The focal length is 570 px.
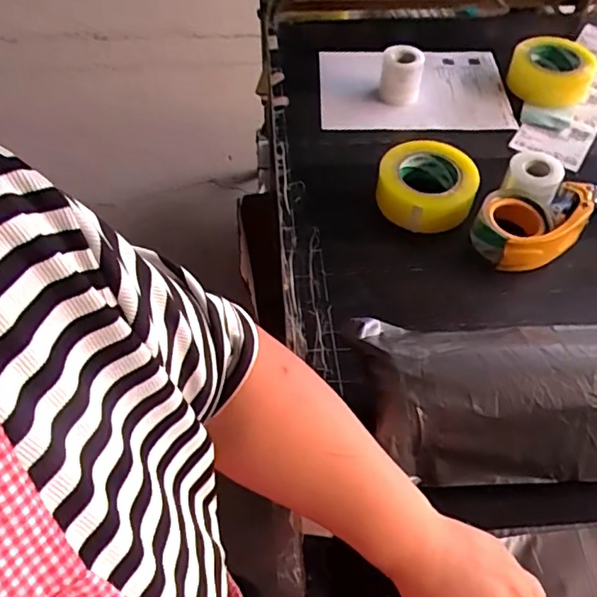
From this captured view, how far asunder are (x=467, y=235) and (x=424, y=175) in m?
0.11

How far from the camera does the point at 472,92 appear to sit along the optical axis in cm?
89.6

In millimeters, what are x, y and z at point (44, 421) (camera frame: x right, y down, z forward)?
(-95, 46, 213)

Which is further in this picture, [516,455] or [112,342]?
[516,455]

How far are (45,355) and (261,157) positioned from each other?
1.53 m

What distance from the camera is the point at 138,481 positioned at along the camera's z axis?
257 millimetres

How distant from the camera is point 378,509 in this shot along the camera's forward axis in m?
0.41

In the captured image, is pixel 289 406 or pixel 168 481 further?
pixel 289 406

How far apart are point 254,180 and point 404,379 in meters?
1.44

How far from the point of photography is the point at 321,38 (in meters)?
1.13

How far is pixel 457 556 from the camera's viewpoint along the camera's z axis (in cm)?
41.6

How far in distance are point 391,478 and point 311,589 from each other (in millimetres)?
147

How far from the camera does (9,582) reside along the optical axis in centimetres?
19.3

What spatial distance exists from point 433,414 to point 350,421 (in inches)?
3.84

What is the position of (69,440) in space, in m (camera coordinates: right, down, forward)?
(-0.090, 0.056, 0.224)

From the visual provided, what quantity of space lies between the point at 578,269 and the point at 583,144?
0.24m

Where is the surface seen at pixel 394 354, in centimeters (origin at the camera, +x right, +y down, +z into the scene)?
(8.6, 5.0, 51.1)

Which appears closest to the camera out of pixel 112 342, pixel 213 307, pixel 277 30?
pixel 112 342

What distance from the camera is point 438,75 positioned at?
0.96m

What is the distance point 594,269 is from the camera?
706 millimetres

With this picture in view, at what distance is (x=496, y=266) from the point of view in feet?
2.24

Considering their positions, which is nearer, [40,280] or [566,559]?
[40,280]

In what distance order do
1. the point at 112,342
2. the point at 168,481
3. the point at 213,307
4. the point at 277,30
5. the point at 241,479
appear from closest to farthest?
the point at 112,342 → the point at 168,481 → the point at 213,307 → the point at 241,479 → the point at 277,30
